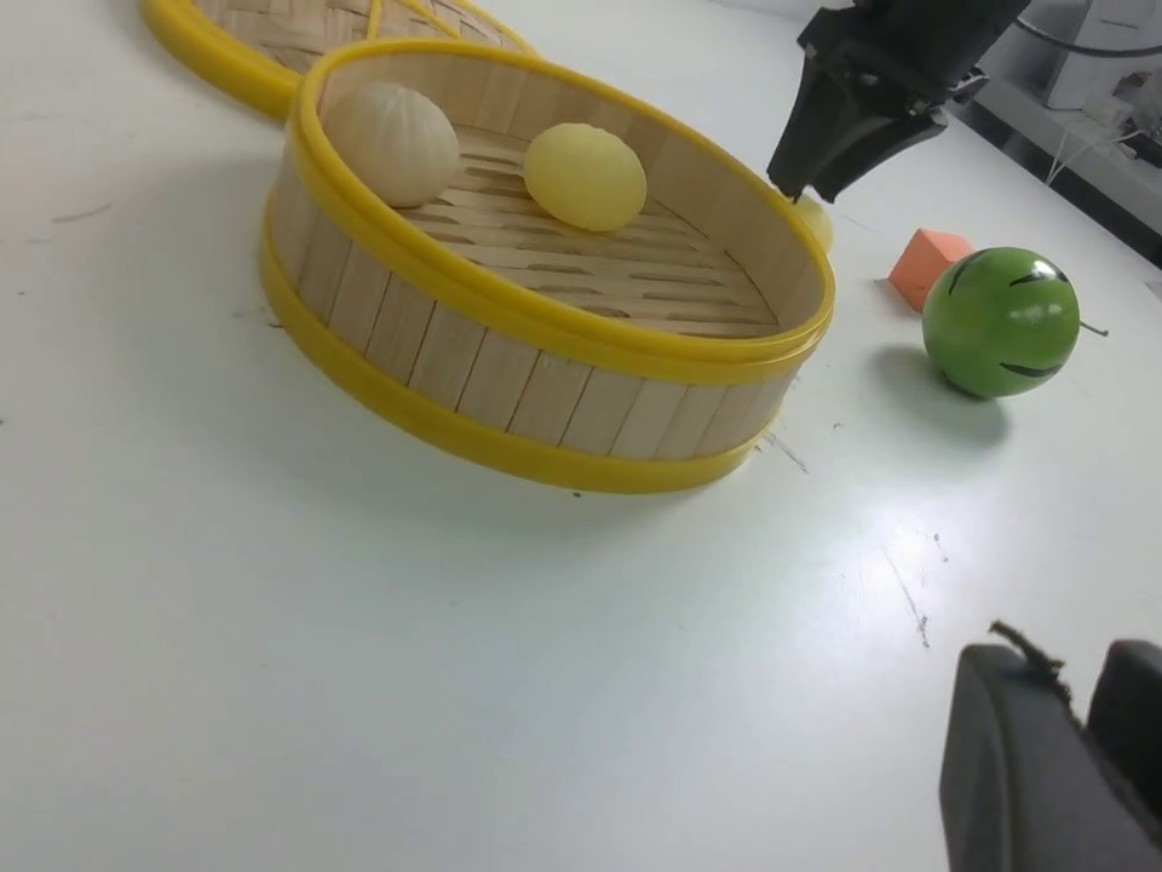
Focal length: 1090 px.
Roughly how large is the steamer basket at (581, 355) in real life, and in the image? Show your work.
Physical size ≈ 20.0 cm
Opposite edges: (283, 160), (788, 385)
Apparent size = √((788 - 283)² + (385 - 160)²) = 553 px
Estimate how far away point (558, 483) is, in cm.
38.8
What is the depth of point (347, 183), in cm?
35.5
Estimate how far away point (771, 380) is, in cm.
41.1
